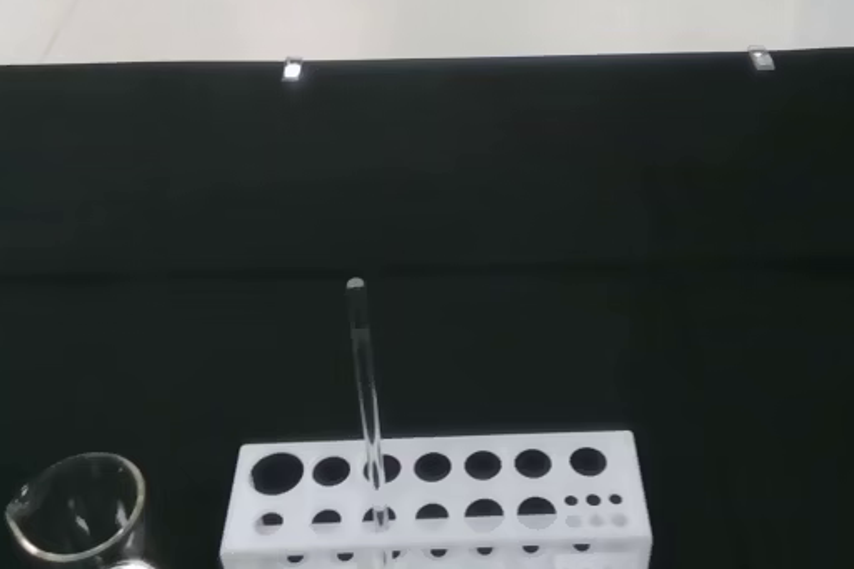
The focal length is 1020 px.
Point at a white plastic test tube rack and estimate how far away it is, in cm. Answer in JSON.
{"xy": [511, 524], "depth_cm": 54.7}
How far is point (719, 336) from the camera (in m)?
0.779
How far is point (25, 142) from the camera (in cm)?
97.1
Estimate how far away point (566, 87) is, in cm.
105.9
